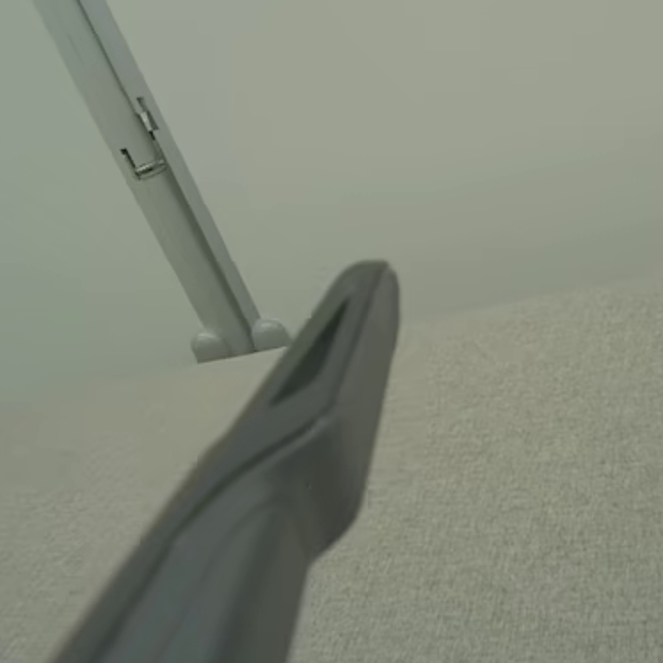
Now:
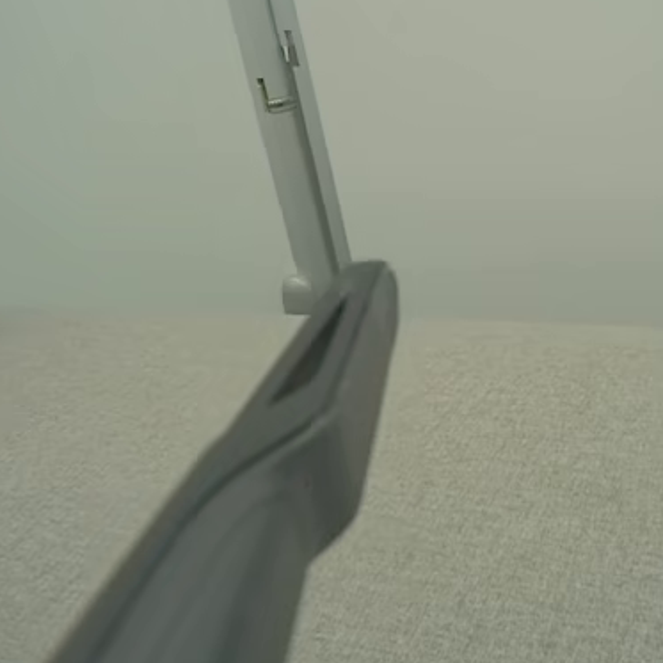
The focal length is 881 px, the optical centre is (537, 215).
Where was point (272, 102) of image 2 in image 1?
[141, 169]
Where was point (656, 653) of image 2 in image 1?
[522, 565]
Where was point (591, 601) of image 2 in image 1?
[466, 538]
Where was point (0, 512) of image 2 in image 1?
out of view
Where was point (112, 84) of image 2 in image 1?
out of view
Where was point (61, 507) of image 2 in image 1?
out of view
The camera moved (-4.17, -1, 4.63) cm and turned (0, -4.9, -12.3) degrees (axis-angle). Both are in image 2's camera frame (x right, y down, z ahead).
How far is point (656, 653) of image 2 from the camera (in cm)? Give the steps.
In image 1: (522, 565)
Lens distortion: small
With the camera's turn undone = (522, 565) rotated by (0, 4.9, 12.3) degrees = (523, 561)
Parallax in x = 523 − 656 = -133 px
Pixels from centre = 523 − 537 = -14 px
Depth = (focal length × move right − pixels from centre × move ahead) ÷ parallax = (881 × (-4.17) − (-14) × 4.63) ÷ (-133) = (-3673.77 − (-64.82)) ÷ (-133) = -3608.95 ÷ (-133) = 27.1 cm
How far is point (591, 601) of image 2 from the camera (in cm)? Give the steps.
In image 1: (466, 538)
Lens distortion: small
With the camera's turn undone = (466, 538) rotated by (0, 4.9, 12.3) degrees = (474, 522)
Parallax in x = 474 − 591 = -117 px
Pixels from centre = 474 − 537 = -63 px
Depth = (focal length × move right − pixels from centre × move ahead) ÷ parallax = (881 × (-4.17) − (-63) × 4.63) ÷ (-117) = (-3673.77 − (-291.69)) ÷ (-117) = -3382.08 ÷ (-117) = 28.9 cm
